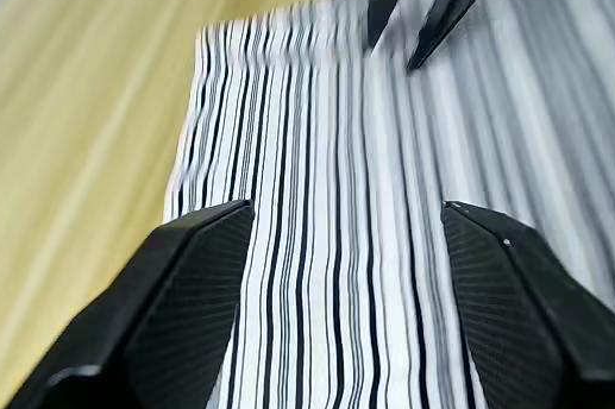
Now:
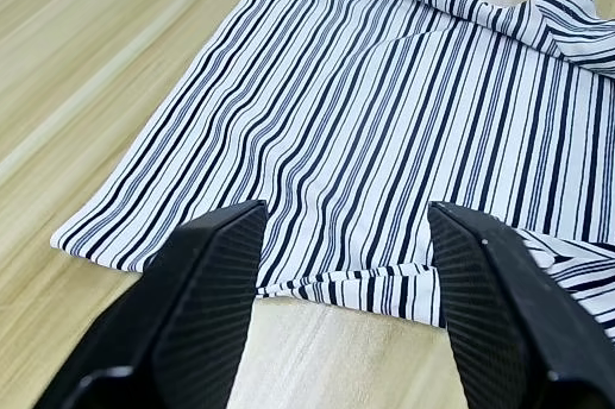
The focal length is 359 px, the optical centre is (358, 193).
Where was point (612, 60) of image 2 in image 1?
moved
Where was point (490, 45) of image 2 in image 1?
out of view
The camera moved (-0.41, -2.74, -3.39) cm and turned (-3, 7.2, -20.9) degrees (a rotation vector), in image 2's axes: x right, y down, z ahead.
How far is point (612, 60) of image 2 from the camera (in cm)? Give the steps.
In image 1: it moved, so can't triangulate
Depth by eye ≈ 23.6 cm
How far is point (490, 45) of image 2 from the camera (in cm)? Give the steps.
In image 1: out of view, so can't triangulate
Depth by eye ≈ 27.0 cm
